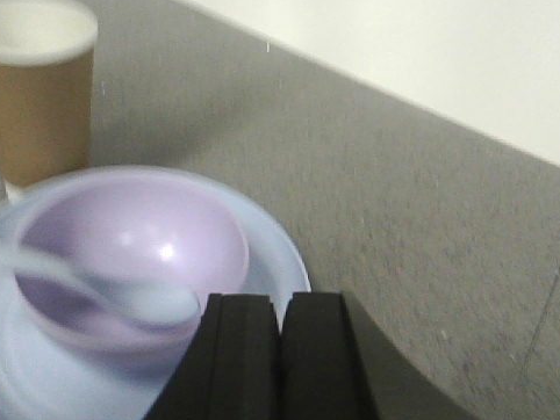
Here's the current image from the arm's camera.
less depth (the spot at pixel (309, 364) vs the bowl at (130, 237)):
spot at pixel (309, 364)
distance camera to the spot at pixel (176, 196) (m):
0.390
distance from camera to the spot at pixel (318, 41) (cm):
69.9
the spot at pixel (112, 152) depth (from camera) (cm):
50.8
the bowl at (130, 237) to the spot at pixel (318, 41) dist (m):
0.404
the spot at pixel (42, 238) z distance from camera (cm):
35.1
